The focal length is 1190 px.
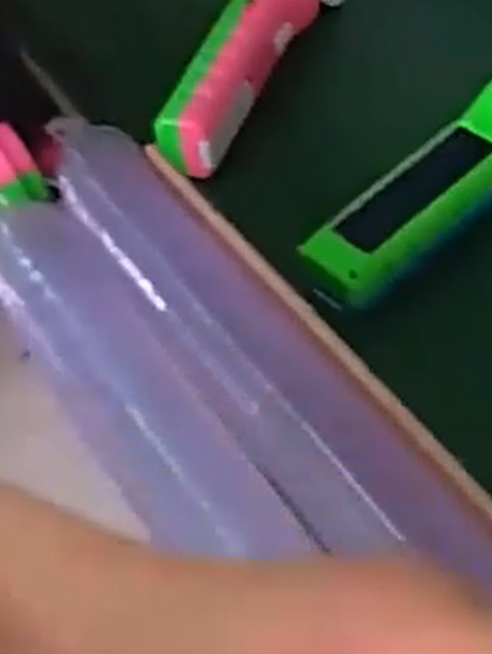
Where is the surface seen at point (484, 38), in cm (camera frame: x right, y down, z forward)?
(15.6, -18.8, 75.9)

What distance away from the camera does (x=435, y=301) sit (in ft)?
2.412

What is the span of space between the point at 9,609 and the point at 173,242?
0.273 meters

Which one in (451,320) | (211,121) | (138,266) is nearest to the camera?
(138,266)

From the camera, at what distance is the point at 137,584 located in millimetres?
294

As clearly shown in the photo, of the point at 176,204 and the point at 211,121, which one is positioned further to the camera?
the point at 211,121

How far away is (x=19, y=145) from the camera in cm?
60.5

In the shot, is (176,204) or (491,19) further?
(491,19)

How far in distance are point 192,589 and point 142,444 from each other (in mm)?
226

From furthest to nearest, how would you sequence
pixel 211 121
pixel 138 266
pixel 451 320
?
pixel 451 320 > pixel 211 121 > pixel 138 266

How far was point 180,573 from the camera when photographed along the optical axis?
0.291 m

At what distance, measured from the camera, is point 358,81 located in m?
0.797

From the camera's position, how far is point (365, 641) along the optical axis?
250 mm

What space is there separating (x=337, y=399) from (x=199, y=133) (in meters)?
0.210

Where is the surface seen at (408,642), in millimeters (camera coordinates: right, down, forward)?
(33, 63, 246)

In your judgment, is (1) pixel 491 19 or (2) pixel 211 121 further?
(1) pixel 491 19

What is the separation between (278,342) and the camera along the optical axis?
1.655ft

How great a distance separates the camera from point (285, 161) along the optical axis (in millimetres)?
813

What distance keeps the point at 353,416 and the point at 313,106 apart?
385mm

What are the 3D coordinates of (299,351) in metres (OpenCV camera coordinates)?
(0.022, 0.010, 0.499)

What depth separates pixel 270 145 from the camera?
32.38 inches

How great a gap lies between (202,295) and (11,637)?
0.242m
